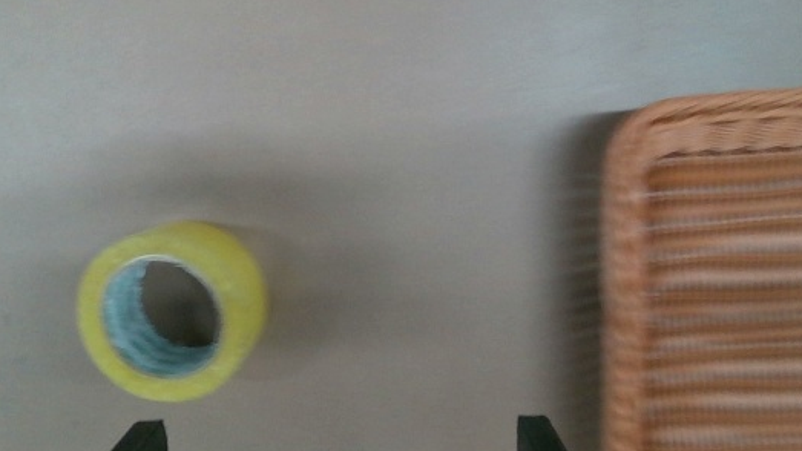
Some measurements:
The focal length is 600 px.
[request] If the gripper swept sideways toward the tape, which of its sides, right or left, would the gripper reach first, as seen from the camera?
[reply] Right
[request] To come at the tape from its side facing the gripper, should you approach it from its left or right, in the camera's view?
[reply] Right
